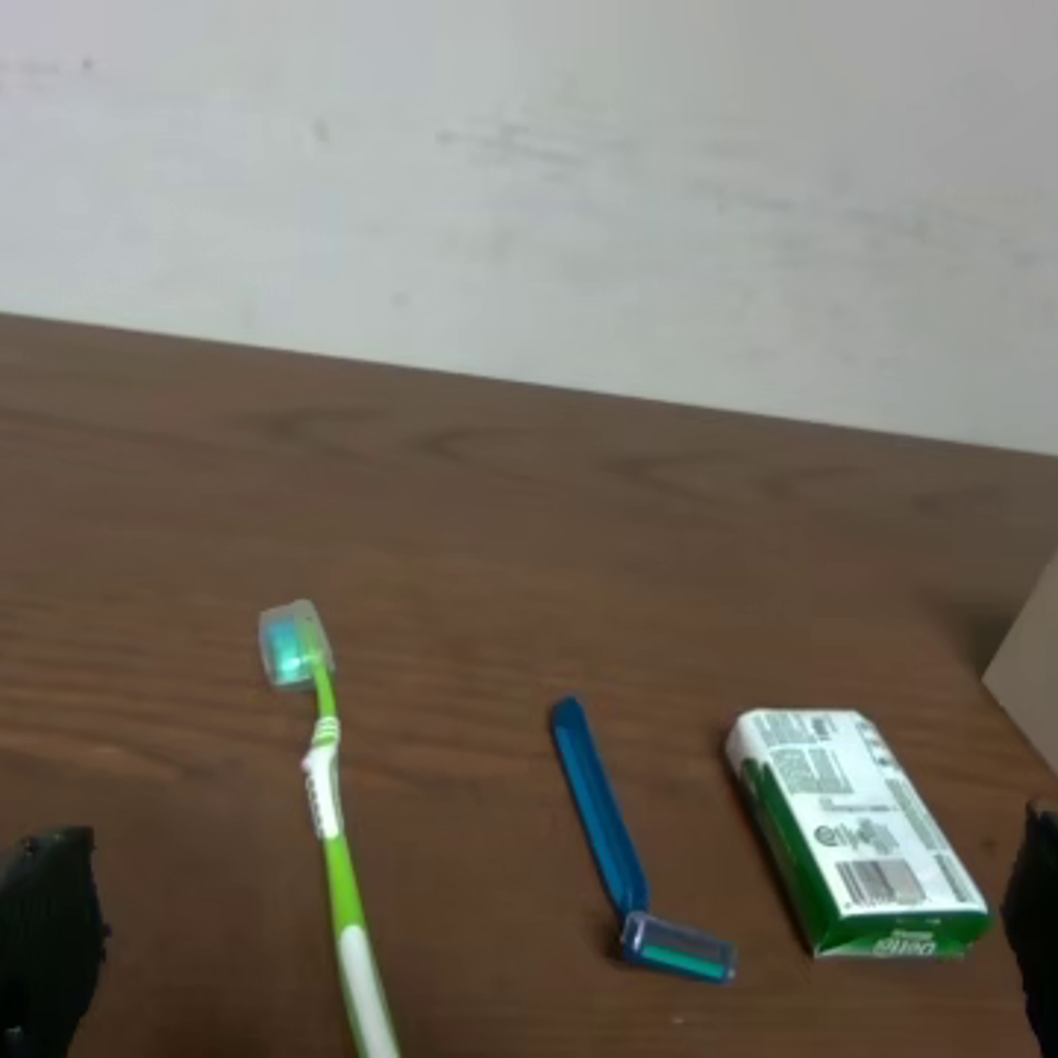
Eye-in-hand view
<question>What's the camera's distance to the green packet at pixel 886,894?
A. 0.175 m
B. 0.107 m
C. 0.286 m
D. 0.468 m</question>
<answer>C</answer>
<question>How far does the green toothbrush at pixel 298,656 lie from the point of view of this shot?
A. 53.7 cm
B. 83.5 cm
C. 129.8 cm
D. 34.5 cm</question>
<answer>D</answer>
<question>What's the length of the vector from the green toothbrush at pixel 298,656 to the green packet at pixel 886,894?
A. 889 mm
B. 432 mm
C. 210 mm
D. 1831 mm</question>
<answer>C</answer>
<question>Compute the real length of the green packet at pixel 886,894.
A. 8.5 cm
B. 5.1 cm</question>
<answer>A</answer>
